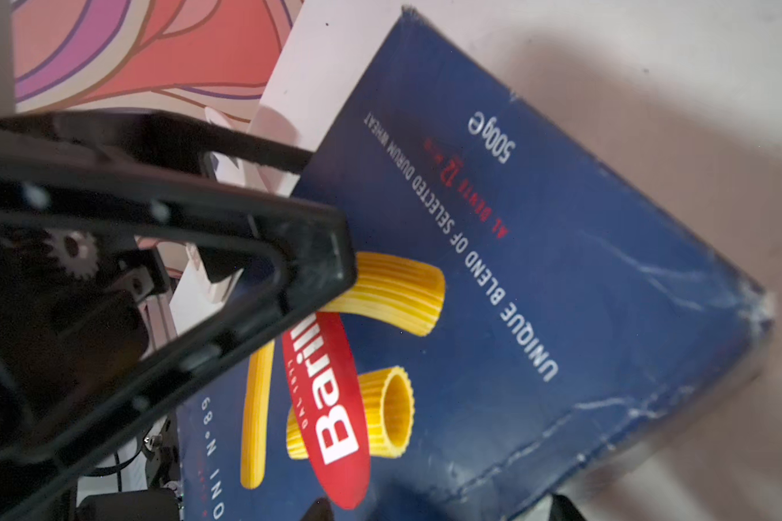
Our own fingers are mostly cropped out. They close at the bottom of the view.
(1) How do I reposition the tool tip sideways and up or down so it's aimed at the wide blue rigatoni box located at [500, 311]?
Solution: 0.017 m right, 0.045 m up
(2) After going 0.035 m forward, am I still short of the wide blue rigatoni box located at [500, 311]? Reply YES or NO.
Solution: NO
